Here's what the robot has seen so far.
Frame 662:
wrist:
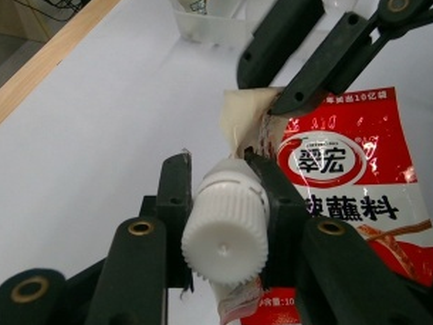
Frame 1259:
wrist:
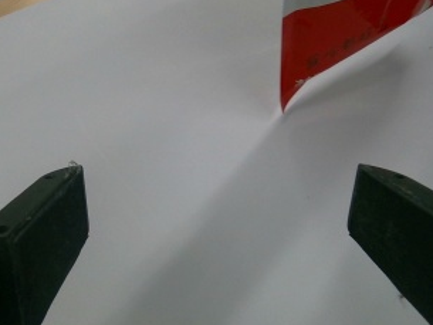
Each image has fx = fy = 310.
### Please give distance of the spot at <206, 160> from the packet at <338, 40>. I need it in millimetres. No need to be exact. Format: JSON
{"value_mm": 113}

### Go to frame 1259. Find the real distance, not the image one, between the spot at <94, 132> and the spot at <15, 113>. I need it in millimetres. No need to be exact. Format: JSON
{"value_mm": 67}

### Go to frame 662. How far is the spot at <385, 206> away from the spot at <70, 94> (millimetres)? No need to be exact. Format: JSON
{"value_mm": 387}

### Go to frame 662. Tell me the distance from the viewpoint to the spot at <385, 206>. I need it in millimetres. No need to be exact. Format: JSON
{"value_mm": 278}

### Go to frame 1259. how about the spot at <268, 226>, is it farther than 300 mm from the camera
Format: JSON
{"value": false}

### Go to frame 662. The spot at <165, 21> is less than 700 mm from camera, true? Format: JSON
{"value": true}

